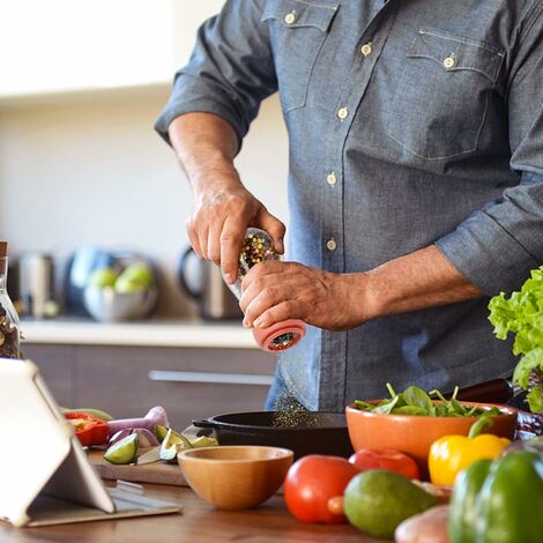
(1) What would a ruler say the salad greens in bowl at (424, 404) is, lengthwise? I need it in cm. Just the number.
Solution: 20
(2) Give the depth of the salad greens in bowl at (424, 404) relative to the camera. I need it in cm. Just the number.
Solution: 233
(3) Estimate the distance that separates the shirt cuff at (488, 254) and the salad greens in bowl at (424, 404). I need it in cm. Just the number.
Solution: 59
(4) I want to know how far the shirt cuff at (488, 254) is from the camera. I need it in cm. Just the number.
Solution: 287
